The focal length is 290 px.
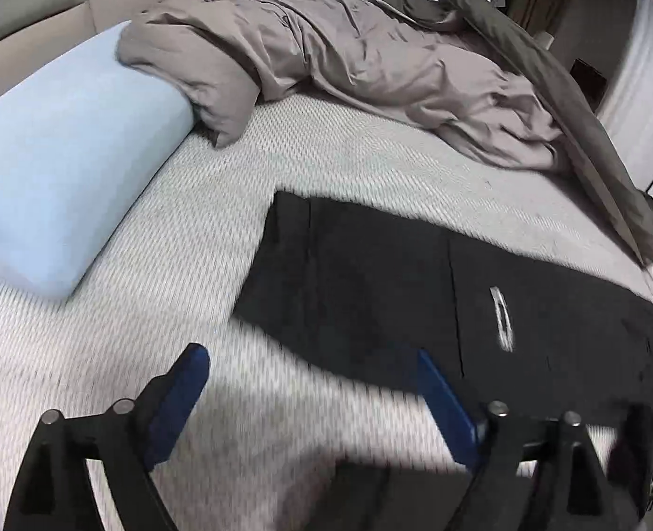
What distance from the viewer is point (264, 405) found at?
0.609 feet

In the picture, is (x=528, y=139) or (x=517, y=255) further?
(x=528, y=139)

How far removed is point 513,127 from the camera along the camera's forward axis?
1.534ft

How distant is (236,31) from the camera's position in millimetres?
312

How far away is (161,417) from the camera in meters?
0.066

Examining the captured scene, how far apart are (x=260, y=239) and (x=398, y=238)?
0.138m

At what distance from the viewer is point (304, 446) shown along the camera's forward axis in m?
0.173

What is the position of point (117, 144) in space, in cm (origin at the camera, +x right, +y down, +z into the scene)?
(-21.7, -12.9, 22.6)

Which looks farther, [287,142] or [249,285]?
[287,142]

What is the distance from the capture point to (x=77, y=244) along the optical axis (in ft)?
0.602

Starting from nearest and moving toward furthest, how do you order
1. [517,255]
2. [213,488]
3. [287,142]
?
[213,488] < [517,255] < [287,142]

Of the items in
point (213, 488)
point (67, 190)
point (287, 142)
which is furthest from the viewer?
point (287, 142)

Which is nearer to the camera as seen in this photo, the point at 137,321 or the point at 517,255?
the point at 137,321

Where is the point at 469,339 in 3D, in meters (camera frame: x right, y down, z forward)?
(0.131, 0.066, 0.238)

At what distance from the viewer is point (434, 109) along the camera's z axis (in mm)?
480

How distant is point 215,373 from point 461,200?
15.78 inches

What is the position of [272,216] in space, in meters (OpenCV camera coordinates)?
(-0.055, -0.051, 0.290)

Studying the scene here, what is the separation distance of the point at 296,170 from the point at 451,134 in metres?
0.352

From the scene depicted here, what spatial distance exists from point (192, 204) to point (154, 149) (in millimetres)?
91

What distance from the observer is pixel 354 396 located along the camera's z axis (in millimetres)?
204

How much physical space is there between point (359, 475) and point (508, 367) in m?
0.169

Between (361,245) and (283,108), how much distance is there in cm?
33.9

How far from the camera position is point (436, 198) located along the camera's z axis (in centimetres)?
39.3
